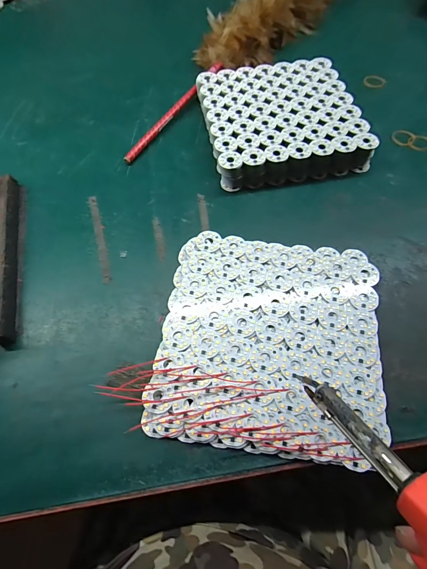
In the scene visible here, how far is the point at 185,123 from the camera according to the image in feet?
1.665

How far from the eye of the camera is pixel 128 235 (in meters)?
0.407

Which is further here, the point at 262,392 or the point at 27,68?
the point at 27,68

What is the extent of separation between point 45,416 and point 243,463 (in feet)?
0.645

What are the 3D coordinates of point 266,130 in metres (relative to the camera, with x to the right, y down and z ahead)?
(0.073, -0.212, 0.437)

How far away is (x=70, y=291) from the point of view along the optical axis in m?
0.371

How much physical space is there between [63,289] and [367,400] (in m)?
0.347

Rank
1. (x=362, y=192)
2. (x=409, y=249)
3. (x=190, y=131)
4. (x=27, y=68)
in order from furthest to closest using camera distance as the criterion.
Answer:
(x=27, y=68) > (x=190, y=131) > (x=362, y=192) > (x=409, y=249)

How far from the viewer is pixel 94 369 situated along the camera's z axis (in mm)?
330

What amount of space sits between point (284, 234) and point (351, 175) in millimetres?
150

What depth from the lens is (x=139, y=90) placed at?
54.7 cm

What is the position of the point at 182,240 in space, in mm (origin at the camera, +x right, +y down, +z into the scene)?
(-39, -56, 399)

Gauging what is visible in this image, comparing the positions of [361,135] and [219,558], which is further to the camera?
[361,135]

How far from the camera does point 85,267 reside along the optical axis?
0.385 meters

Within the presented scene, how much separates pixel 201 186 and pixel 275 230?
0.405ft

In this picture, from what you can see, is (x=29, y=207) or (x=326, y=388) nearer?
(x=326, y=388)

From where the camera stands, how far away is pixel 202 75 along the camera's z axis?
1.636 ft

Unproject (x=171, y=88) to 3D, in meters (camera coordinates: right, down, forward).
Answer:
(-0.073, -0.344, 0.555)

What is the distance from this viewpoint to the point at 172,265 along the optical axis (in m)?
0.383

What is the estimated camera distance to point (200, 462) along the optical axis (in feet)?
0.950

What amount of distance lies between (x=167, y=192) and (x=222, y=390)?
10.89 inches

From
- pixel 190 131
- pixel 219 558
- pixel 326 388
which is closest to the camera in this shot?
pixel 326 388

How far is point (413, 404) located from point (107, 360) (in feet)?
1.012
